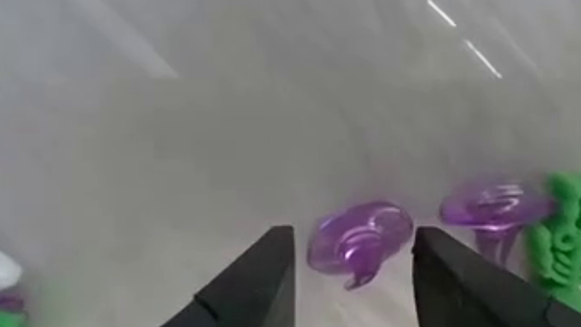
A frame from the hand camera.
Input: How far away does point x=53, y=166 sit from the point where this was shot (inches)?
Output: Approximately 4.9 inches.
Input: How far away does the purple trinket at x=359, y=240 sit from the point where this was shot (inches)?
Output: Approximately 4.8 inches.
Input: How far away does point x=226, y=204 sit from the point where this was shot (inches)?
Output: Approximately 4.8 inches.
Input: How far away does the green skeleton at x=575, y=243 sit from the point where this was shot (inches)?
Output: Approximately 4.4 inches.
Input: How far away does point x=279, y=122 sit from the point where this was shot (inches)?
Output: Approximately 4.7 inches.
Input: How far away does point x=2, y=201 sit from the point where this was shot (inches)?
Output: Approximately 5.0 inches.
